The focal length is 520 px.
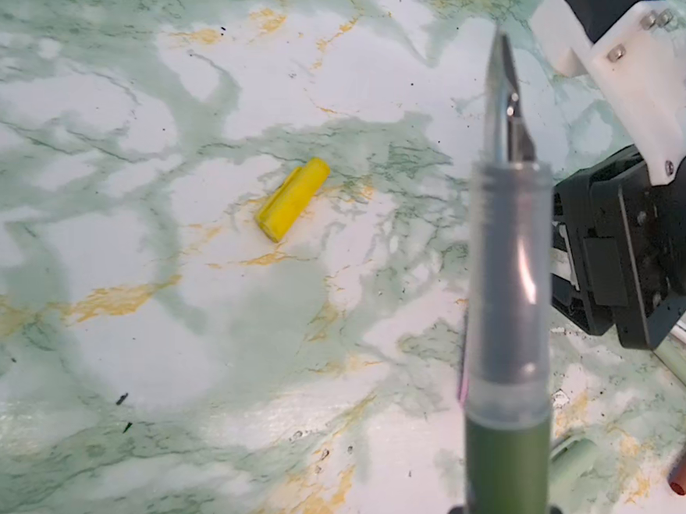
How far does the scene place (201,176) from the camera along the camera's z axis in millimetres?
253

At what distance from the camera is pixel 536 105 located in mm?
315

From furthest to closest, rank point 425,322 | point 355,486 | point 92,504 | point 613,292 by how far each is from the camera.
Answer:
point 425,322 → point 355,486 → point 92,504 → point 613,292

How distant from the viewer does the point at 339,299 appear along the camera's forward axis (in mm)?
254

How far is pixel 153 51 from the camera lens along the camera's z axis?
0.26 meters

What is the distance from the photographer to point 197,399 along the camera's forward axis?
230 millimetres

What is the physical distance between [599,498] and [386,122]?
0.731 ft

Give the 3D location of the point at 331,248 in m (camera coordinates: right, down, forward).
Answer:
(-0.003, -0.004, 0.259)

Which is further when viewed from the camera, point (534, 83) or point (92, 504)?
point (534, 83)

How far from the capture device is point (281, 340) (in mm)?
243

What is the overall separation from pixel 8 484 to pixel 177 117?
0.14 meters

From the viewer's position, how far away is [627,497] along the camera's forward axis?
0.868 feet

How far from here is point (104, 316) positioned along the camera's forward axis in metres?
0.23

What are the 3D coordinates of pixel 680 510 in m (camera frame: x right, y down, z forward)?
(0.195, 0.141, 0.270)

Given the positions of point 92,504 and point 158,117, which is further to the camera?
point 158,117

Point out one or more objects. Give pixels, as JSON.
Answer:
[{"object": "dark green pen", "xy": [506, 446]}]

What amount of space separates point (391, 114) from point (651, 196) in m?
0.15

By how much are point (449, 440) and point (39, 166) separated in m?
0.20
